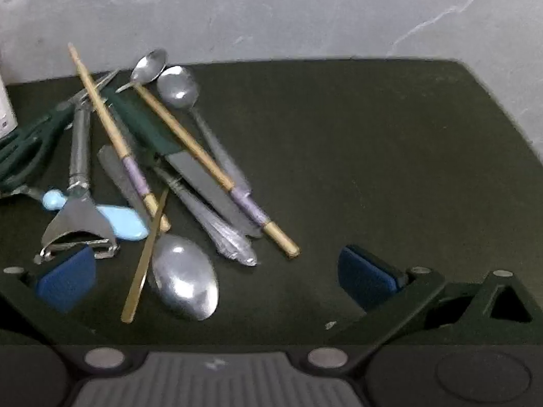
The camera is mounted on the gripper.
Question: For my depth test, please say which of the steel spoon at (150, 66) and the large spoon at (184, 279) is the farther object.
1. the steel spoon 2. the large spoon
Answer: 1

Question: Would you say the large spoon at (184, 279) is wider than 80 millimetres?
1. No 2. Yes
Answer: 1

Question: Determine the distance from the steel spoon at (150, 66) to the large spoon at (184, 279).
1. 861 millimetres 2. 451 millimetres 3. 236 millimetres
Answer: 3

